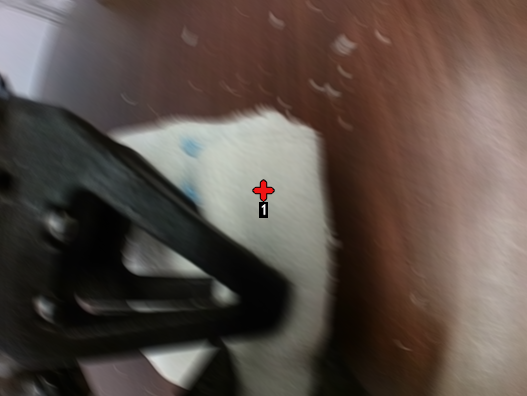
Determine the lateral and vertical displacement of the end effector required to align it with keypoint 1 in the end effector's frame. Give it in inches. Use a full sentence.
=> For a straight-on approach to keypoint 1, shift the end effector 0 inches left and 2 inches up.
